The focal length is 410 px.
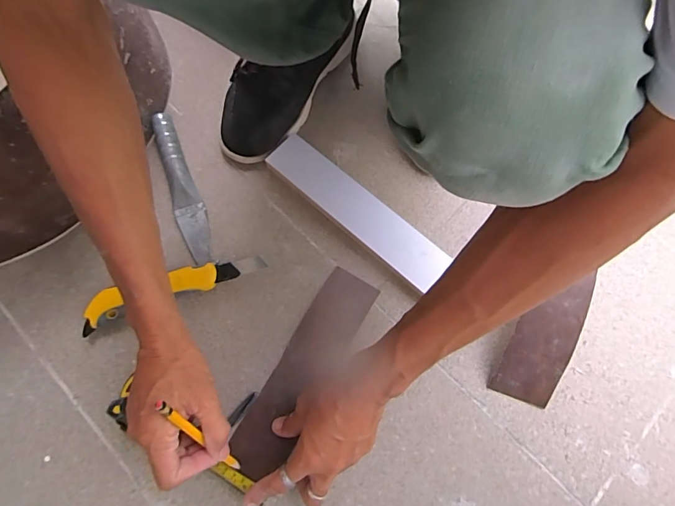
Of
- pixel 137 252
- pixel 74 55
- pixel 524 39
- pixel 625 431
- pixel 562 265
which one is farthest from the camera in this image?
pixel 625 431

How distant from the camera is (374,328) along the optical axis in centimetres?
46.2

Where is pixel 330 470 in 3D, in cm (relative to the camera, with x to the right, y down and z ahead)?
(-0.6, 19.2, 36.2)

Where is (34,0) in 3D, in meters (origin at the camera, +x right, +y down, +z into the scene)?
(-0.185, -0.154, 0.250)

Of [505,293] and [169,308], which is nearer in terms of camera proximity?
[505,293]

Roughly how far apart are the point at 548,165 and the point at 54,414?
1.675ft

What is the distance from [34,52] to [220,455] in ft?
1.098

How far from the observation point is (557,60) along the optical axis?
153 millimetres

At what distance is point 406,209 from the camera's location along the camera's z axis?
0.502m

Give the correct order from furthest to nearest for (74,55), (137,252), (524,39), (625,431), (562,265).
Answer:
(625,431) → (137,252) → (74,55) → (562,265) → (524,39)

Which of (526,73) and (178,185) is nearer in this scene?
(526,73)

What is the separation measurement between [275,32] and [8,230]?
0.343m

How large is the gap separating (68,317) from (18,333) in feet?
0.179

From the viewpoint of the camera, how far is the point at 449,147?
0.184 m

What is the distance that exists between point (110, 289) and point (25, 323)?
0.358 feet

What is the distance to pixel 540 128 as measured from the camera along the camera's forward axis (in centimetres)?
16.7

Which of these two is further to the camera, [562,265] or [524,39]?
[562,265]

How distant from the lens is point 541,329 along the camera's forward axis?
1.390ft

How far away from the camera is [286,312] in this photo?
1.520 ft

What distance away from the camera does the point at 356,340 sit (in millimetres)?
458

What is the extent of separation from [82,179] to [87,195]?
0.012m

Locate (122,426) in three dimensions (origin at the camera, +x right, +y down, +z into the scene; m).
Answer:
(-0.220, 0.177, 0.418)

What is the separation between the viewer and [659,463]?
0.428 m
